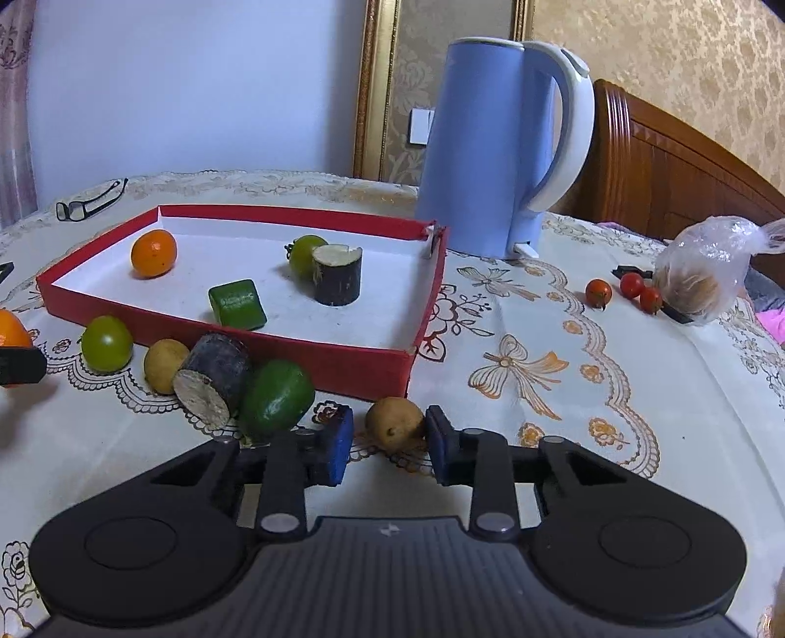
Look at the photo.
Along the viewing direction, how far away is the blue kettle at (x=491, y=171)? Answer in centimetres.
The blue kettle at (x=491, y=171) sits 31.9 cm from the camera.
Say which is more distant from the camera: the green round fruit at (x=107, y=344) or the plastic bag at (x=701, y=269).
Of the green round fruit at (x=107, y=344) and the plastic bag at (x=701, y=269), the one with the larger depth is the plastic bag.
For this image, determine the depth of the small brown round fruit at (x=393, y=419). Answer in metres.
Relative to the camera, the small brown round fruit at (x=393, y=419) sits at a depth of 0.149 m.
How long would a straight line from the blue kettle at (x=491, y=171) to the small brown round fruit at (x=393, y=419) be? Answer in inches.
From the blue kettle at (x=491, y=171) to the small brown round fruit at (x=393, y=419) it is 10.7 in.
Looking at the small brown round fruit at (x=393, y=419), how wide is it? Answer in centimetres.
The estimated width of the small brown round fruit at (x=393, y=419) is 2.3 cm.
